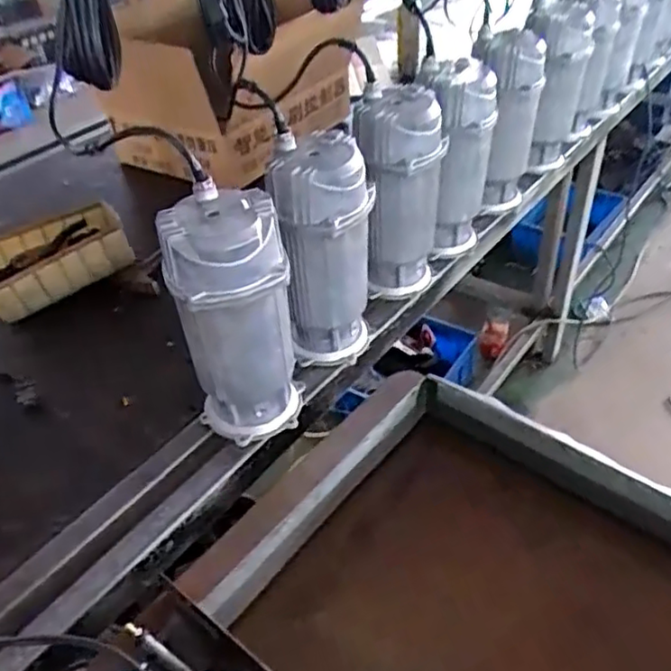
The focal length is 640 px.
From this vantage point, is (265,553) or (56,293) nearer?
(265,553)

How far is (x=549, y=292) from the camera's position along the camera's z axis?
6.295 feet

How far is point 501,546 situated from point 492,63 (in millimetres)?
747

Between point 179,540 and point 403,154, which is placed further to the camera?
point 403,154

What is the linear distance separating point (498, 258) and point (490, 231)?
1318 millimetres

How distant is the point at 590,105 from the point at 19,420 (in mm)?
1260

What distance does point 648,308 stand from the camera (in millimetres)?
2267

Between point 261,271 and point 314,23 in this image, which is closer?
point 261,271

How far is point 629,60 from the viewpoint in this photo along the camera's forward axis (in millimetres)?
1490

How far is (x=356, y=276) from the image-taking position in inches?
33.36

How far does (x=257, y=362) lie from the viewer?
2.427 feet

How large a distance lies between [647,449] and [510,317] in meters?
0.653

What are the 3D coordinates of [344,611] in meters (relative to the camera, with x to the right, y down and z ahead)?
(0.012, 0.352, 0.821)

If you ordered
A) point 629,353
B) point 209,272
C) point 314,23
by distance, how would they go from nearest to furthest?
1. point 209,272
2. point 314,23
3. point 629,353

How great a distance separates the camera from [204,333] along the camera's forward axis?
27.66 inches

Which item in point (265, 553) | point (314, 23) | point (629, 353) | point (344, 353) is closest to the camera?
point (265, 553)

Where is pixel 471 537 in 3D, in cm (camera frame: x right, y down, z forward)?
(18.0, 26.7, 85.4)

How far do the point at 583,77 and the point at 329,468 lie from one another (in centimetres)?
92.8

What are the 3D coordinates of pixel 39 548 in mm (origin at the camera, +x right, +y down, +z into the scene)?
(-331, 238, 720)

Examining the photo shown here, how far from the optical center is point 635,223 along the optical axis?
265.1 cm

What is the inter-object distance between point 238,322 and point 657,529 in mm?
555

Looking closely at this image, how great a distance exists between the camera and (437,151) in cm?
90.5

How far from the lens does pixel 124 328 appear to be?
40.67 inches
